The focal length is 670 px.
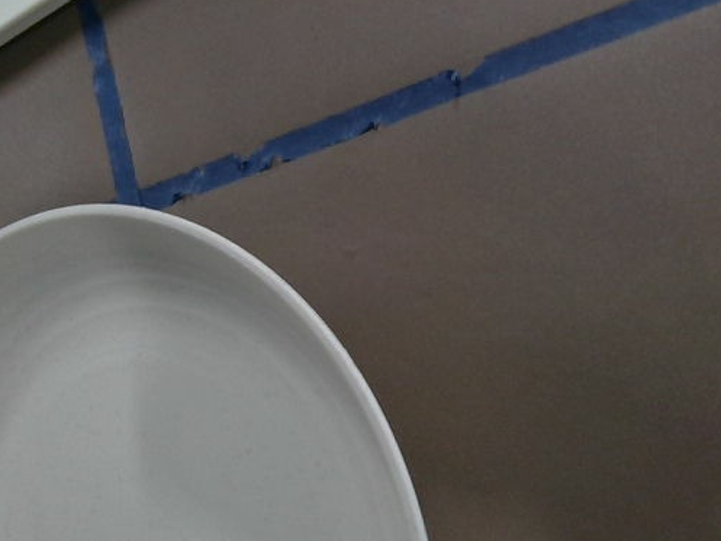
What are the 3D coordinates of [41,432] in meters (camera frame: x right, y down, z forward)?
(-0.103, 0.053, 0.220)

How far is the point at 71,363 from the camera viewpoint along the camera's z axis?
214mm

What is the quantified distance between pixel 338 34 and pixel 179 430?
0.446ft

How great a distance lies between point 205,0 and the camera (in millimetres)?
240

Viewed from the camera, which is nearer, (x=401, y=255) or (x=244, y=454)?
(x=244, y=454)

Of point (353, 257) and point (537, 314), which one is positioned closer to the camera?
point (537, 314)

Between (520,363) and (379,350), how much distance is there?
0.044 m

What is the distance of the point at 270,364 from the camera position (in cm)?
18.4

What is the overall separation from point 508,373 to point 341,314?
2.20 inches

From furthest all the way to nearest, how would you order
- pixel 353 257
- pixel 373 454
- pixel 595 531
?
1. pixel 353 257
2. pixel 595 531
3. pixel 373 454

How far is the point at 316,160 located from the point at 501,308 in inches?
3.06

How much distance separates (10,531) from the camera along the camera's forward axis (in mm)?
224

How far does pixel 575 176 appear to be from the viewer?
19.4 cm

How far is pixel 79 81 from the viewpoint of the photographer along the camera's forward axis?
10.19 inches

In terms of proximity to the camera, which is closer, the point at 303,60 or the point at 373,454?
the point at 373,454

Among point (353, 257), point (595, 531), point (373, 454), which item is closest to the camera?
point (373, 454)

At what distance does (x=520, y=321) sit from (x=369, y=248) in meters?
0.052

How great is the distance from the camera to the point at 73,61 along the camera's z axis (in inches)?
10.25

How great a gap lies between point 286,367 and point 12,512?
0.385 feet

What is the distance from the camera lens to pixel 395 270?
0.695ft

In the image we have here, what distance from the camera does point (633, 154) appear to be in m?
0.189

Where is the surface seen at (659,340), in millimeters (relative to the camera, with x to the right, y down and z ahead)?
(83, 19, 185)

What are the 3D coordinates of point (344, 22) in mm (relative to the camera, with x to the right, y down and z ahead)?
(-5, -83, 222)
